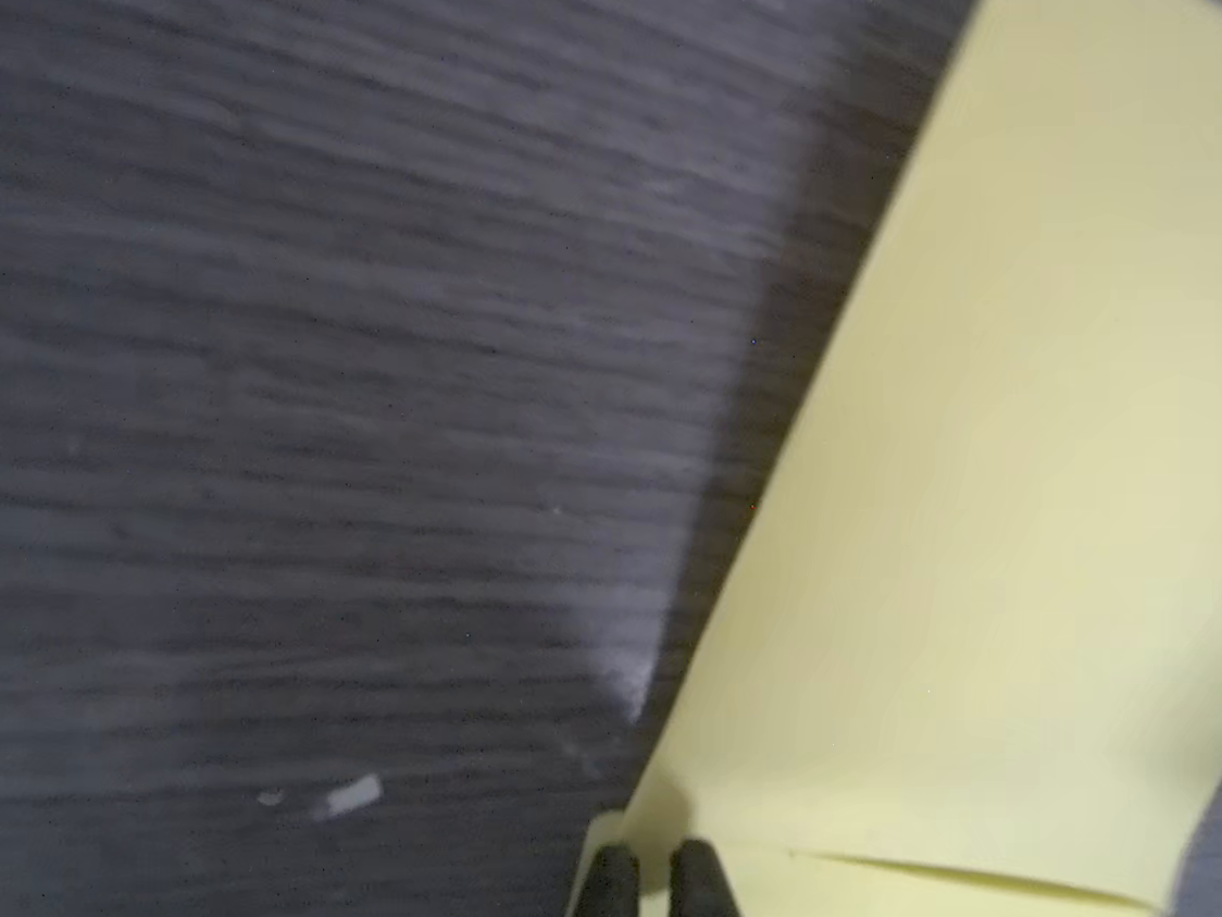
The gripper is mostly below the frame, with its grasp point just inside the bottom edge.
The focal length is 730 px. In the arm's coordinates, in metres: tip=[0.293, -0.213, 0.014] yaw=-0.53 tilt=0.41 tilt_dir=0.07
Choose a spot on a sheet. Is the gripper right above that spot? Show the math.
Sheet: at (1104, 471)
Going straight down, the gripper lands at: (629, 875)
Gap right in the picture ≈ 0.064 m
Gap up in the picture ≈ 0.048 m
Picture right, in the arm's axes = (cos(yaw), sin(yaw)) = (cos(-0.53), sin(-0.53)) = (0.863, -0.506)
Picture up, in the arm's axes = (-sin(yaw), cos(yaw)) = (0.506, 0.863)
Move = gap right × picture right + gap up × picture up = 0.064 × (0.863, -0.506) + 0.048 × (0.506, 0.863) = (0.080, 0.009) m
Goal = tip + move = (0.293, -0.213) + (0.080, 0.009) = (0.373, -0.204) m
Length of the move = √(0.080² + 0.009²) = 0.081 m
Lined up (within 0.02 m)? 0.081 ≥ 0.02, so no
